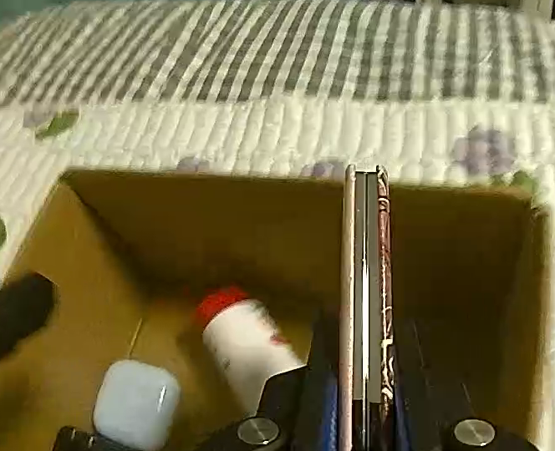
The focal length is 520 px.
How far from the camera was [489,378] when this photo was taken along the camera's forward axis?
218 mm

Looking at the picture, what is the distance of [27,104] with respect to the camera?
16.89 inches

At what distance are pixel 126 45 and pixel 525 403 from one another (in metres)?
0.460

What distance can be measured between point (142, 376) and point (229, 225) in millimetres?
97

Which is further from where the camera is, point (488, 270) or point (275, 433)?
point (488, 270)

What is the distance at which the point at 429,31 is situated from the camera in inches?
15.67

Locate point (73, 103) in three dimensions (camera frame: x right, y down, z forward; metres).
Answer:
(-0.183, -0.103, 0.422)

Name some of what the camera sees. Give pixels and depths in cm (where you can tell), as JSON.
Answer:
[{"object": "red cap", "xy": [221, 304]}, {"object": "open cardboard box", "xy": [231, 214], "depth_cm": 21.8}, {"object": "thin brown patterned booklet", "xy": [369, 297], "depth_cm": 10.5}, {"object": "pale blue earbud case", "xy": [136, 403], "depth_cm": 24.5}]

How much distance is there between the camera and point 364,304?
0.104m

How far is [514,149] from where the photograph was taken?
0.976 feet

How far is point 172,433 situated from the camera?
0.824ft

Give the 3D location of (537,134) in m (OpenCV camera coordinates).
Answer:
(0.167, -0.059, 0.300)

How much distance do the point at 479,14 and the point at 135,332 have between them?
1.246 ft

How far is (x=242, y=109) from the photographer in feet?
1.238

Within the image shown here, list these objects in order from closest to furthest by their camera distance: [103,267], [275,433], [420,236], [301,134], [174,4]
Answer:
1. [275,433]
2. [420,236]
3. [103,267]
4. [301,134]
5. [174,4]

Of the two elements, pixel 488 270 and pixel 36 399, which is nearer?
pixel 488 270

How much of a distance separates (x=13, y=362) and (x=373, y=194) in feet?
0.602

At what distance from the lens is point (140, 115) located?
39.7 centimetres
